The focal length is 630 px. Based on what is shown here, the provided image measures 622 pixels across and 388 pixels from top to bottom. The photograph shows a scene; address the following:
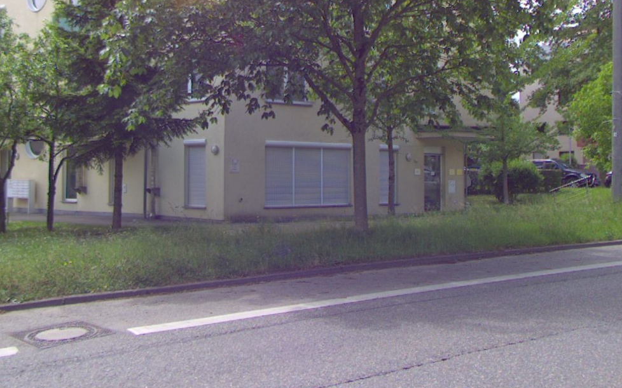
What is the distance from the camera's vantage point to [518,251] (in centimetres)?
1099

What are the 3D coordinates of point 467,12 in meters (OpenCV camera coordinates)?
(2.79, -3.14, 11.28)

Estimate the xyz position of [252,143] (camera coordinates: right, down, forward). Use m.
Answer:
(-1.87, -1.53, 19.55)

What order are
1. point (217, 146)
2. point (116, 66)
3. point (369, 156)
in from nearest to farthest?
point (116, 66) < point (217, 146) < point (369, 156)

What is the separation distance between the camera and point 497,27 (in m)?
12.1

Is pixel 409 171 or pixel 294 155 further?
pixel 409 171

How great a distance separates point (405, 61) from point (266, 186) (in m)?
7.53

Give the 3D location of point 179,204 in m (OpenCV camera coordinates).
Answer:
(-4.24, 0.31, 19.88)

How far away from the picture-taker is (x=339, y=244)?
986 centimetres

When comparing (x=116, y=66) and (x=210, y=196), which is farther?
(x=210, y=196)

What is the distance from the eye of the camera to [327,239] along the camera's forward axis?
10539 mm

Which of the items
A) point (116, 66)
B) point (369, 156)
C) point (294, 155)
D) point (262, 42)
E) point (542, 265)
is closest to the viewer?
point (542, 265)

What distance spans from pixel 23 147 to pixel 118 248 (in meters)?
18.0

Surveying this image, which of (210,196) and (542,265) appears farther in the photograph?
(210,196)

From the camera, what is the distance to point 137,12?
853 cm

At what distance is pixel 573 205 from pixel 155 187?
1236 centimetres

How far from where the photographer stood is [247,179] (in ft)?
63.9

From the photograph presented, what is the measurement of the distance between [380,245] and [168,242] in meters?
3.44

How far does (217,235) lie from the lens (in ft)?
36.4

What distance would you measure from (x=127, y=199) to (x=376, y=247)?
13278 millimetres

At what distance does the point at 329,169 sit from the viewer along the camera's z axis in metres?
21.6

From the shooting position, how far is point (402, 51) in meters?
13.8

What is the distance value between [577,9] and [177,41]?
4136cm
